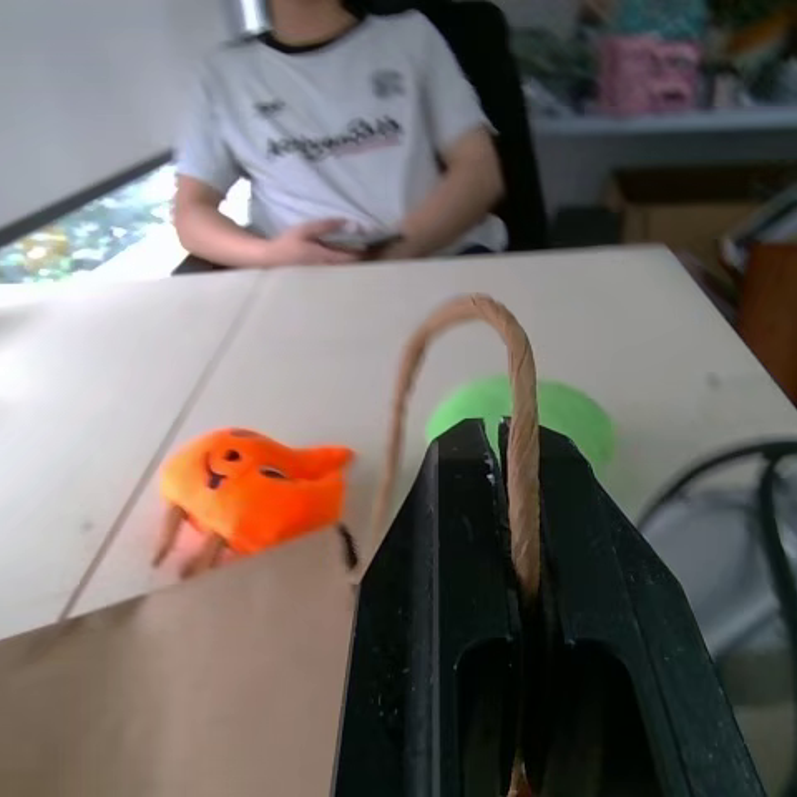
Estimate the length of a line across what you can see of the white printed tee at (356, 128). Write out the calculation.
Real span: about 47.9 cm
Opposite edges: (178, 161), (479, 106)
Apparent span = sqrt((479 - 178)^2 + (161 - 106)^2) = 306 px
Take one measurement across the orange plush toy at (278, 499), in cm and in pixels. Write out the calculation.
Real span: about 8.4 cm
Opposite edges: (169, 503), (342, 497)
Apparent span = sqrt((342 - 169)^2 + (503 - 497)^2) = 173 px
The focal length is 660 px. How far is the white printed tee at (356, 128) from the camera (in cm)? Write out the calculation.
Distance = focal length * real span / apparent span = 660 * 47.9 / 306 = 103.3 cm
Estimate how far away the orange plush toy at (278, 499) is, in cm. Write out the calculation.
Distance = focal length * real span / apparent span = 660 * 8.4 / 173 = 32.0 cm
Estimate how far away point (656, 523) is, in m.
0.241
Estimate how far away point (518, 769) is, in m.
0.066
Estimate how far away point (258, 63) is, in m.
0.985
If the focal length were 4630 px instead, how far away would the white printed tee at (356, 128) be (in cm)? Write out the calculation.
Distance = focal length * real span / apparent span = 4630 * 47.9 / 306 = 724.8 cm
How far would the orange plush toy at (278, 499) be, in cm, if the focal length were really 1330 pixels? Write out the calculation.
Distance = focal length * real span / apparent span = 1330 * 8.4 / 173 = 64.6 cm
